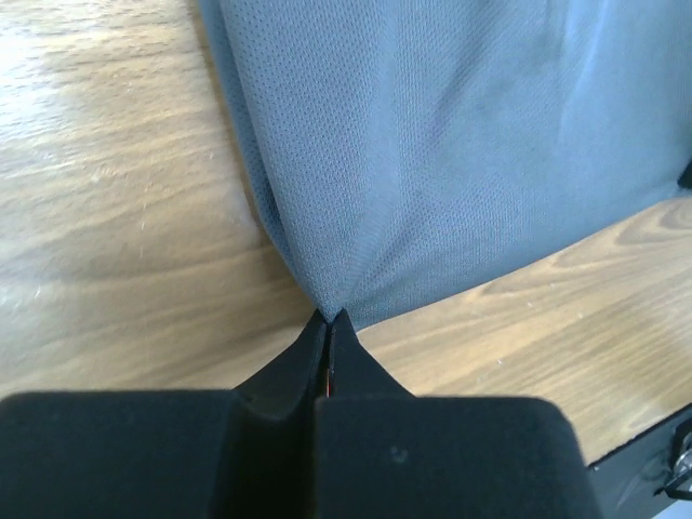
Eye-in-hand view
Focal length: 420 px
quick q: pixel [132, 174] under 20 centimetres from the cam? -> yes
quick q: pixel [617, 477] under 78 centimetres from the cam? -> yes
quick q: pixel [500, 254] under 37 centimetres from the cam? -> yes
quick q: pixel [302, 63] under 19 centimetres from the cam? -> yes
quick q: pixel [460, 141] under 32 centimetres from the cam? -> yes
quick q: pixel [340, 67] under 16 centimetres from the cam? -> yes
